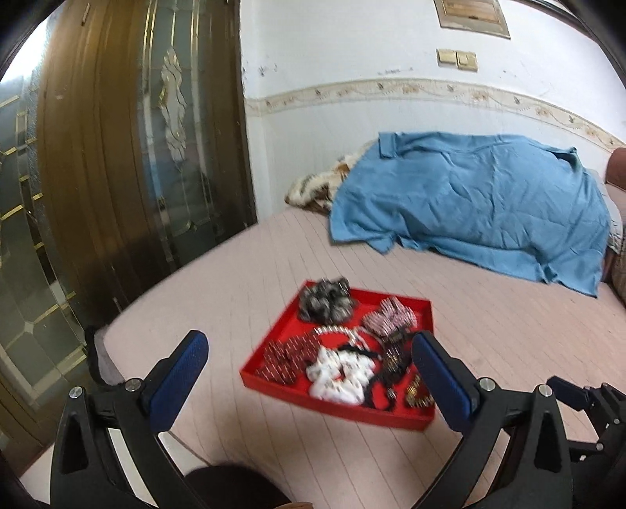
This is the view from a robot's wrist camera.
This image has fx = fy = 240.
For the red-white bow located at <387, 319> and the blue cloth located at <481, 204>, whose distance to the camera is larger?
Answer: blue cloth
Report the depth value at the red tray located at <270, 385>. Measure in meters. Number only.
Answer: 0.249
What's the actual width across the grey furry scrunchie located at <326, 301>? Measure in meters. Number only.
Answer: 0.097
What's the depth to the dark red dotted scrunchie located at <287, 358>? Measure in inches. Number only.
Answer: 11.4
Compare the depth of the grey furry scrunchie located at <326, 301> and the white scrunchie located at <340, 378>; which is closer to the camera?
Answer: white scrunchie
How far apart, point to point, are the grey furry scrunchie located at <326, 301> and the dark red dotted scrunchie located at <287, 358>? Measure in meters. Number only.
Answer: 0.120
